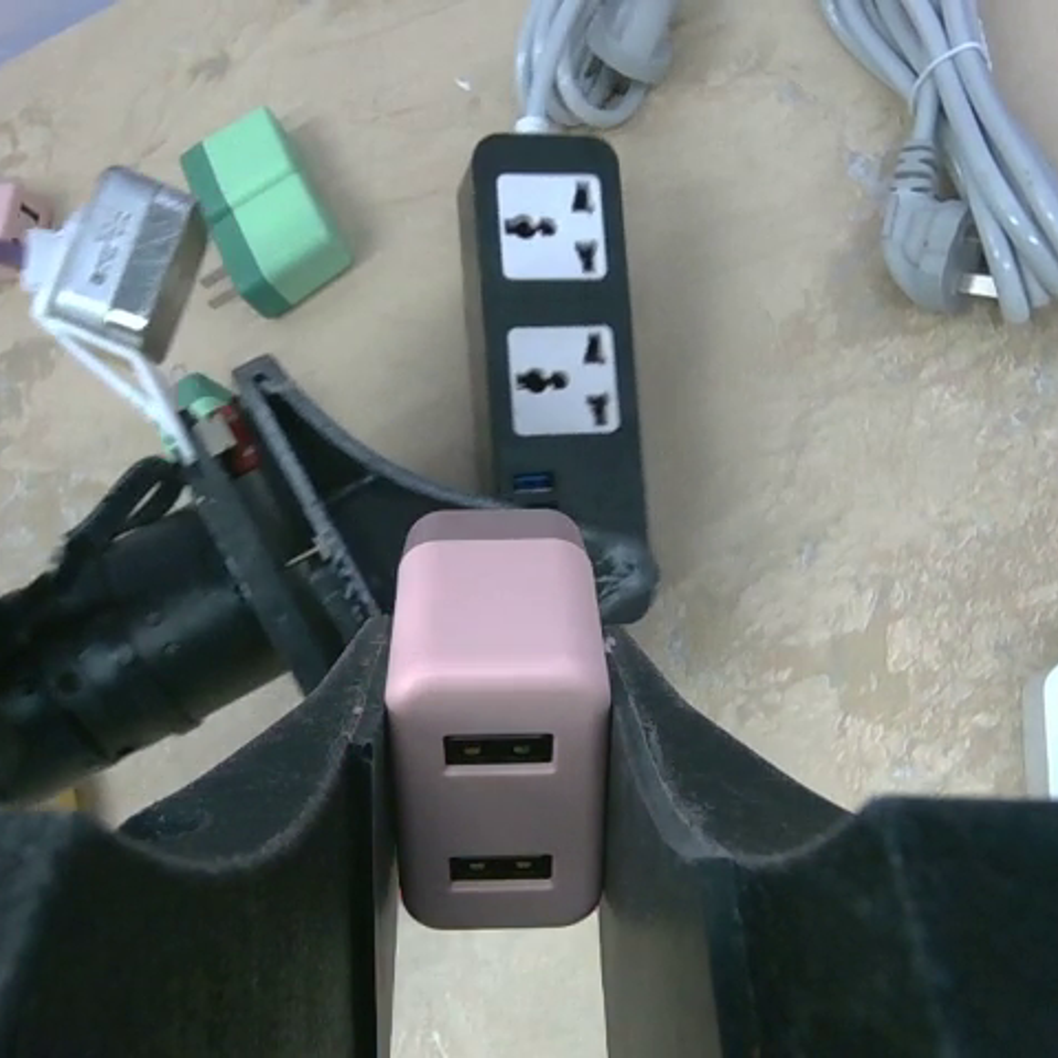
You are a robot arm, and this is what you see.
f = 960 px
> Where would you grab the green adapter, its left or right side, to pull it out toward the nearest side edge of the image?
left
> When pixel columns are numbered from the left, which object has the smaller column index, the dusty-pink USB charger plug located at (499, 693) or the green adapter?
the green adapter
